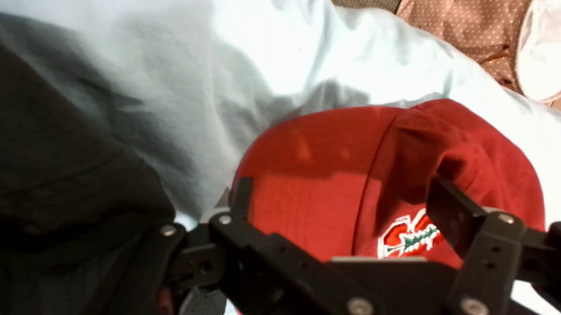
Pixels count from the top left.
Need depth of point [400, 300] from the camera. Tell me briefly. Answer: Point [400, 300] has a depth from the camera of 8.2 cm.
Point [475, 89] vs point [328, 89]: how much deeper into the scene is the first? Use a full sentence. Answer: The depth of point [475, 89] minus the depth of point [328, 89] comes out to 5.9 cm.
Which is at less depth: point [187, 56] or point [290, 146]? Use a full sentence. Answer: Between point [290, 146] and point [187, 56], the nearer to the camera turns out to be point [187, 56].
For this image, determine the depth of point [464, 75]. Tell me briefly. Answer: The camera sees point [464, 75] at a depth of 24.4 cm.
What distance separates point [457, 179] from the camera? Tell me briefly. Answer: Point [457, 179] has a depth from the camera of 17.0 cm.
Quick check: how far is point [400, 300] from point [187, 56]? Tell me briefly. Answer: Point [400, 300] and point [187, 56] are 12.0 cm apart.
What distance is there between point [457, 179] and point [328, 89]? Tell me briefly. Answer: distance from point [457, 179] to point [328, 89] is roughly 8.6 cm
